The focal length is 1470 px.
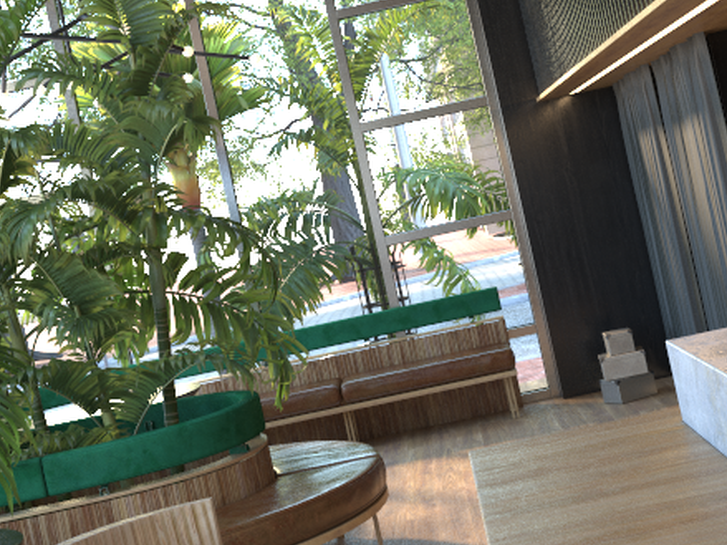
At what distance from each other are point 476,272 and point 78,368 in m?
4.34

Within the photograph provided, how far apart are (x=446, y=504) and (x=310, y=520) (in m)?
1.79

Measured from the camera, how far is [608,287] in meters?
10.1

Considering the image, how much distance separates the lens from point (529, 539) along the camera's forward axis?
2108 mm

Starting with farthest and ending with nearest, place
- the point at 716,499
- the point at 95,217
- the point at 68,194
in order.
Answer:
the point at 95,217 > the point at 68,194 > the point at 716,499

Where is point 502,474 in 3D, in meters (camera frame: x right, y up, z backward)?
(0.24, -0.35, -2.61)

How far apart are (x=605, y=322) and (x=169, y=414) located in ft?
13.4

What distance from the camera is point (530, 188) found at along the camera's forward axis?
33.0 feet

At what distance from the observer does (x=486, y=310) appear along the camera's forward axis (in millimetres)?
10157

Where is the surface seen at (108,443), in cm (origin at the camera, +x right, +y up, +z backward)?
(-105, -70, -609)

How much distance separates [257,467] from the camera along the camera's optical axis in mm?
6452

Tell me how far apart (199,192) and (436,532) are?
4.10m

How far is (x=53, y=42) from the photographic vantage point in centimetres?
1029

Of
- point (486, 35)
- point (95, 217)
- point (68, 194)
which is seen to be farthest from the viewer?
point (486, 35)

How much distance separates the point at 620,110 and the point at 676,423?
7.21 meters

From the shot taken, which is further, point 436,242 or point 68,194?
point 436,242

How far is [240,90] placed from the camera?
10.3m

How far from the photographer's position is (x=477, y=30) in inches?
401

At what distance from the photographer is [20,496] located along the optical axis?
6.07 m

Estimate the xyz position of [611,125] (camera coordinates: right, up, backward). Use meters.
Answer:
(1.70, 1.01, -10.02)

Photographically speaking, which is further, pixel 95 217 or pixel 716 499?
pixel 95 217

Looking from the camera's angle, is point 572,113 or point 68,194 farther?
point 572,113

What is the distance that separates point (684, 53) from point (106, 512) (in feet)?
11.5
